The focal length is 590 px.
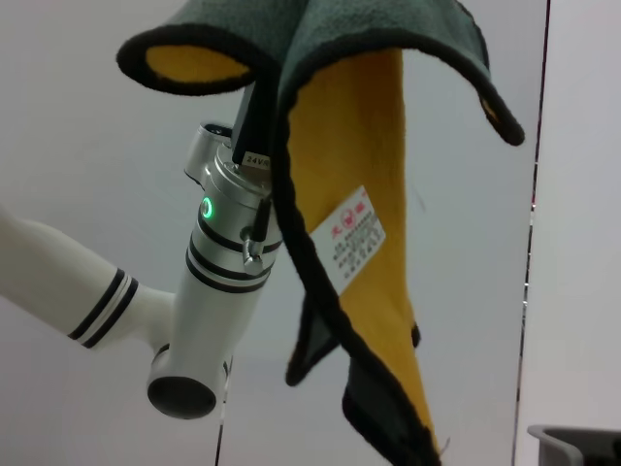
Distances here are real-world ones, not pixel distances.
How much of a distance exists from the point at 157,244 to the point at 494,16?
0.545 metres

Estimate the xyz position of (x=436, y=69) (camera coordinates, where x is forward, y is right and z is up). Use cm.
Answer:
(79.4, 16.0, 22.2)

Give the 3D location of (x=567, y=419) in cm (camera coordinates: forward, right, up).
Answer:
(75.5, 31.8, -23.6)

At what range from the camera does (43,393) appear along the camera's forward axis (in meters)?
0.687

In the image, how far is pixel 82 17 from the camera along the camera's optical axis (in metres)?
0.709

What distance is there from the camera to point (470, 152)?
0.800 metres

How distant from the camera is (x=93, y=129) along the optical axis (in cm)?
70.4

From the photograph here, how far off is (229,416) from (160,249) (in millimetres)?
222

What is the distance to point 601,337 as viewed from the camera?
2.420 feet

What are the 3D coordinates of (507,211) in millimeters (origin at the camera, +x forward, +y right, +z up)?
(806, 261, 32)

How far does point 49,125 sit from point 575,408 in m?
0.731

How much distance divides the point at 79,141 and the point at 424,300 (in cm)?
47.5

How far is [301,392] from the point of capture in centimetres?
74.5

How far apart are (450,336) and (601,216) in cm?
24.4

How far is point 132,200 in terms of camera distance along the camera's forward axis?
709 mm

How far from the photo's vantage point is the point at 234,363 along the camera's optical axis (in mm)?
727

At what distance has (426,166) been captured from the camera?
2.580 ft

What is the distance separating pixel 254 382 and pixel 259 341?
5.2 centimetres
